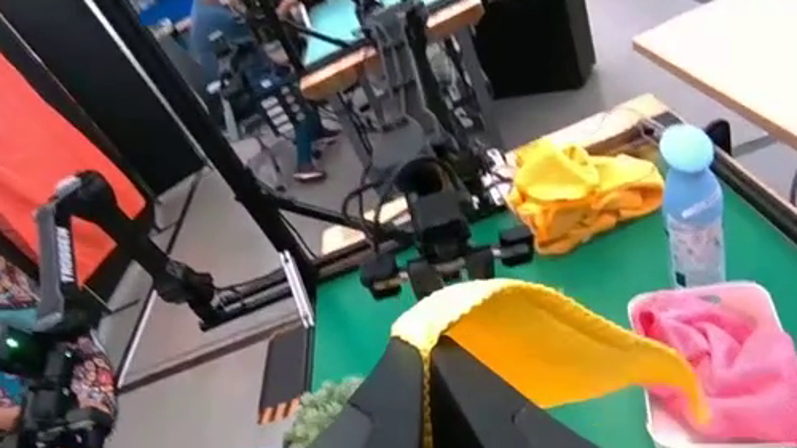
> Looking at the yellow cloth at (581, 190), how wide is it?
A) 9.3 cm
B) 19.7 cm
B)
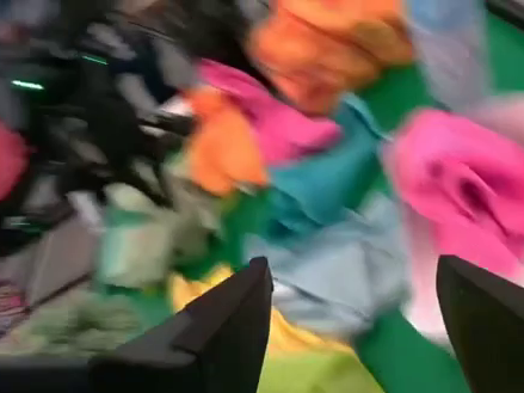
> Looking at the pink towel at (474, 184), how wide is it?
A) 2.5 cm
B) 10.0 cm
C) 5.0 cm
B)
